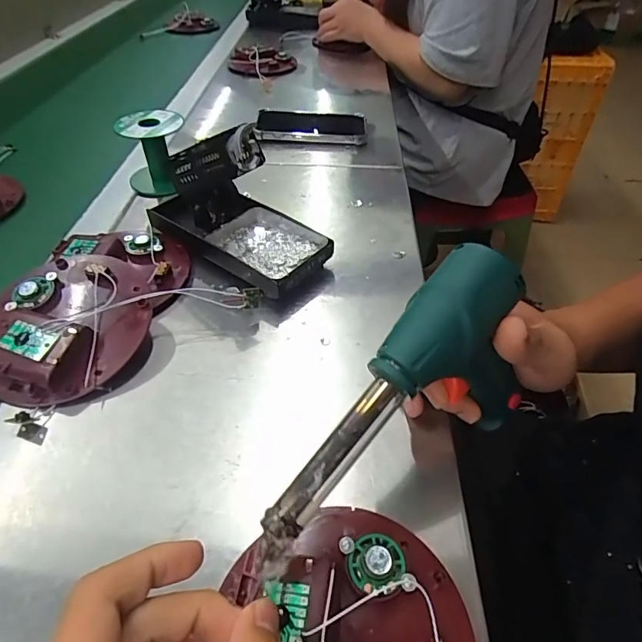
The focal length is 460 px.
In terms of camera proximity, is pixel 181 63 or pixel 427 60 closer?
pixel 427 60

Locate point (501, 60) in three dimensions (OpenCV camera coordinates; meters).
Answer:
(0.306, -0.441, 0.747)

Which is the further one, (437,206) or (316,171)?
(437,206)

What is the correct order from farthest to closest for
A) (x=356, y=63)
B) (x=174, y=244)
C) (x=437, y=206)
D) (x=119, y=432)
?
(x=437, y=206), (x=356, y=63), (x=174, y=244), (x=119, y=432)

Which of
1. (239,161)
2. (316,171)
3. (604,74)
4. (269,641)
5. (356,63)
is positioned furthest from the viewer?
(604,74)

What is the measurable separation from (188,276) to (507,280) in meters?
0.269

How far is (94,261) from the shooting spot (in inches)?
14.20

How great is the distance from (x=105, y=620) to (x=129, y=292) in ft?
0.776

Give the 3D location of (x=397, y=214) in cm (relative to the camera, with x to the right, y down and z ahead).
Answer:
(8.2, -11.3, 47.5)

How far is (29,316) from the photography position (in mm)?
327

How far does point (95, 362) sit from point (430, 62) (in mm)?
712

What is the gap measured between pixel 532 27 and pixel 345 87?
13.15 inches

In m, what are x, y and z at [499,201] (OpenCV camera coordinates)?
(0.402, -0.269, 1.000)

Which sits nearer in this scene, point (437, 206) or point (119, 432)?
point (119, 432)

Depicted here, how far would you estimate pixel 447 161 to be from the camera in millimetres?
884

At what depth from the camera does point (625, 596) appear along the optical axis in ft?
0.932

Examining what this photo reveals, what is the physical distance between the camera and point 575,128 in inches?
60.42

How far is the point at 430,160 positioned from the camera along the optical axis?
2.912ft

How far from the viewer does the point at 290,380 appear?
0.324 meters

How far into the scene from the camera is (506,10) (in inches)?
26.83

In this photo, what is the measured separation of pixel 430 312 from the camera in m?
0.221

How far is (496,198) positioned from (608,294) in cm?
69.5

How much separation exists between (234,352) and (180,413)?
59mm
